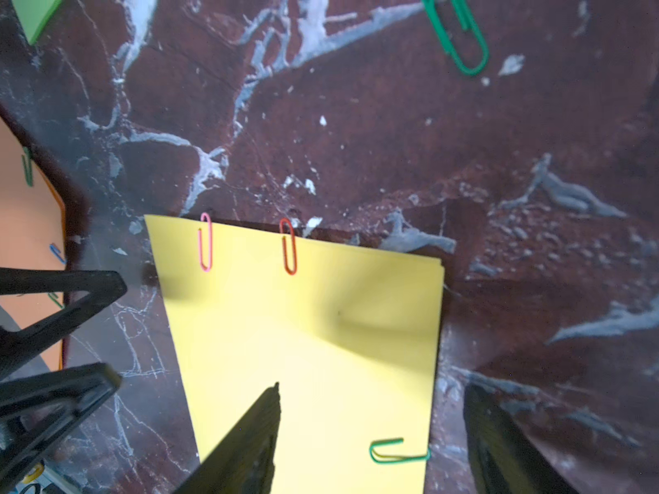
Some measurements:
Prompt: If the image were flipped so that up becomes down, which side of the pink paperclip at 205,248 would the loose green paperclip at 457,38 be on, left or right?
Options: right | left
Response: right

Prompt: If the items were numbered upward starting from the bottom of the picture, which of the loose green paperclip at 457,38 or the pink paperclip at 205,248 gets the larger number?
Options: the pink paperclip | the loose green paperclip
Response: the loose green paperclip

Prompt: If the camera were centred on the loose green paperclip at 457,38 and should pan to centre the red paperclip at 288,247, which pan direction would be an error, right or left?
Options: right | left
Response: right

